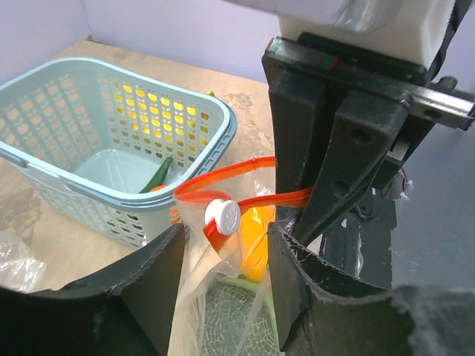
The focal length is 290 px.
Euclidean distance to the long green vegetable from fingertips: 35.4 centimeters
lateral gap from the jaws to the basket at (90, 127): left 24.7 centimeters
end effector approach distance the basket: 31.6 centimeters
